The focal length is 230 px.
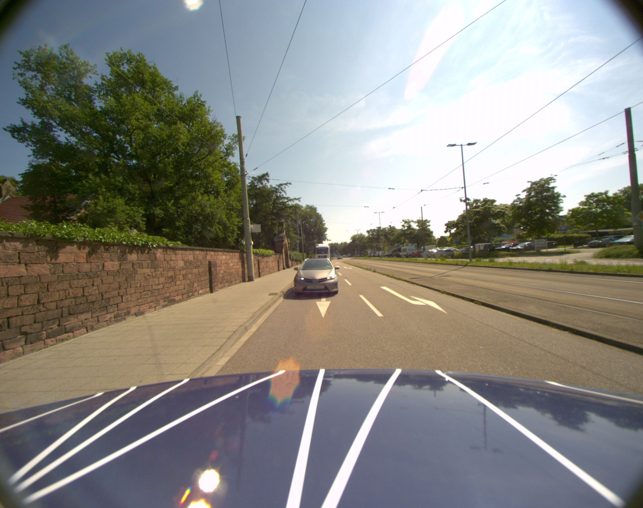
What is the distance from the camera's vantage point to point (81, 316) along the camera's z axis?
4662 millimetres

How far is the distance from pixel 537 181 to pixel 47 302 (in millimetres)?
43680

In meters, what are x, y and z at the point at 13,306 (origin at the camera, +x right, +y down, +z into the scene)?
(-5.04, 0.81, 3.67)

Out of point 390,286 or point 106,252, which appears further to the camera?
point 390,286

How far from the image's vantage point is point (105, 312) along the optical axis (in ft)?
17.0

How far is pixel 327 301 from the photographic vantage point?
8.23m

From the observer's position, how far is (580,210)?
1561 inches

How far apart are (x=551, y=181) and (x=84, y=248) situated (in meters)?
44.0

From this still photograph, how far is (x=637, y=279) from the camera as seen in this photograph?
8.02 metres

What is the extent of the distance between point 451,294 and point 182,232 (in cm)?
1928

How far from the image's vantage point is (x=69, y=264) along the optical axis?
4.53 meters

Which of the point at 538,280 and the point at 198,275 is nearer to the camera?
the point at 198,275

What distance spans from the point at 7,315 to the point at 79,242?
66.0 inches

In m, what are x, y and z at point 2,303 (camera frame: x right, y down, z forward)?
(-5.05, 0.75, 3.56)

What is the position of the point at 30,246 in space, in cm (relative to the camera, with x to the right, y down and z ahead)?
(-498, -17, 385)

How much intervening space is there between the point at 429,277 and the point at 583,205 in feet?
157

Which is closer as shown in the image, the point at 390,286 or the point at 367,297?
the point at 367,297

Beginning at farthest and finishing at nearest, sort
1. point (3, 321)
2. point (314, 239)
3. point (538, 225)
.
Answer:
1. point (314, 239)
2. point (538, 225)
3. point (3, 321)

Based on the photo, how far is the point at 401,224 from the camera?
184ft

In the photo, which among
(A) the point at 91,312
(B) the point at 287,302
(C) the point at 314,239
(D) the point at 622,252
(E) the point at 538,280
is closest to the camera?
(A) the point at 91,312

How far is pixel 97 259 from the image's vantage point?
5066 millimetres

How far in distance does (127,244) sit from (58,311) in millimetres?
2056

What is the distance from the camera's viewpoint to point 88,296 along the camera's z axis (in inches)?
191
